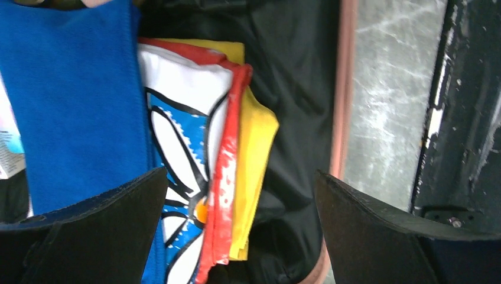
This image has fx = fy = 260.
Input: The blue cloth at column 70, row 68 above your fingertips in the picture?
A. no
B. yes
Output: B. yes
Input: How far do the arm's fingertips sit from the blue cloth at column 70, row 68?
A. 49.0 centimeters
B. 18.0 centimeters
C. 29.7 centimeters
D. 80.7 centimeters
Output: B. 18.0 centimeters
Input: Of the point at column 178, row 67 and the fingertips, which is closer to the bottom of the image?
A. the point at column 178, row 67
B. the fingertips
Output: B. the fingertips
